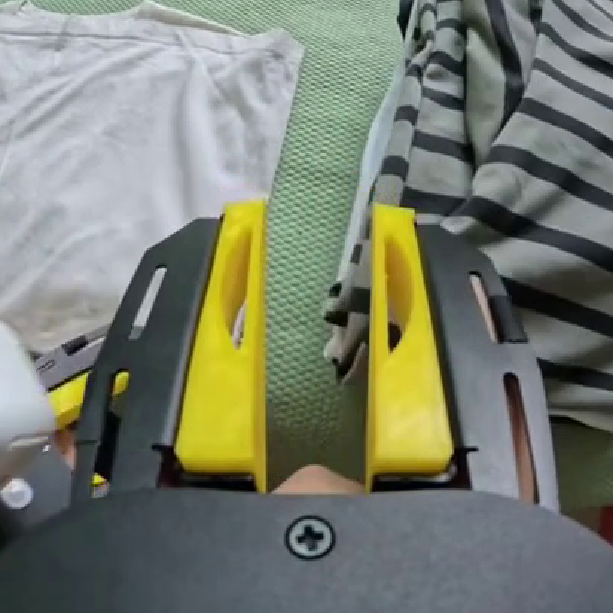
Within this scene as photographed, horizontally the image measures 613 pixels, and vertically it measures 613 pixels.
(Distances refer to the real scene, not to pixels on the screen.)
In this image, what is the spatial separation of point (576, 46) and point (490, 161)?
0.137 m

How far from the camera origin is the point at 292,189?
35.6 cm

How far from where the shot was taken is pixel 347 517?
54 millimetres

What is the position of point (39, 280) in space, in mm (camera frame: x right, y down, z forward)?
(-235, -14, 327)

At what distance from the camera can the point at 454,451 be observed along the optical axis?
67 millimetres

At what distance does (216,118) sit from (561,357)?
0.345 m

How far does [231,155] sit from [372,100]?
0.154m

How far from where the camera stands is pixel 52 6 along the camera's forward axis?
378 millimetres

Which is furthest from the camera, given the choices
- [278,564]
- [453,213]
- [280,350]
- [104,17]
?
[104,17]

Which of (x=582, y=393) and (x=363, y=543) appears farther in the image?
(x=582, y=393)

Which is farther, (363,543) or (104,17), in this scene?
(104,17)

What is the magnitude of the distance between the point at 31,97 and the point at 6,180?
10.1 centimetres

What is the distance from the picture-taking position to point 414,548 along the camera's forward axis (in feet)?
0.165

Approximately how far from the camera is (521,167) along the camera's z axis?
0.611ft

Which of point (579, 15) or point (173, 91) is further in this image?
point (173, 91)

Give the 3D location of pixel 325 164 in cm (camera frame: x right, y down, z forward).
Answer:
(1.7, -12.8, 36.1)

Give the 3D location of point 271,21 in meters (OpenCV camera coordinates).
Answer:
(-0.043, -0.316, 0.395)

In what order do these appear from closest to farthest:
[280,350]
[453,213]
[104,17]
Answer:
[453,213], [280,350], [104,17]

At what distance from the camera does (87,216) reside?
338mm

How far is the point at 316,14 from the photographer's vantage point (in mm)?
403

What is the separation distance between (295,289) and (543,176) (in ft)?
0.668

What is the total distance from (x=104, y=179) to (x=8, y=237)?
0.367 ft

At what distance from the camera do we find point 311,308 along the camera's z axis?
0.332 meters
